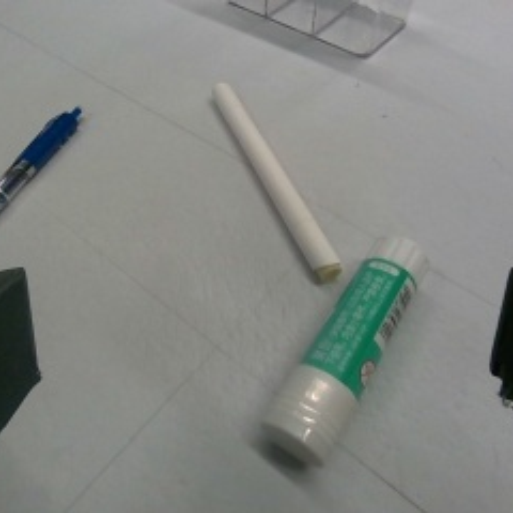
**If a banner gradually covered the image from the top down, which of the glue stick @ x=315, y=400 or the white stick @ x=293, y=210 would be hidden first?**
the white stick

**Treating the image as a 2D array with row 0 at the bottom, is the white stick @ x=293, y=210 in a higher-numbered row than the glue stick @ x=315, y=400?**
yes

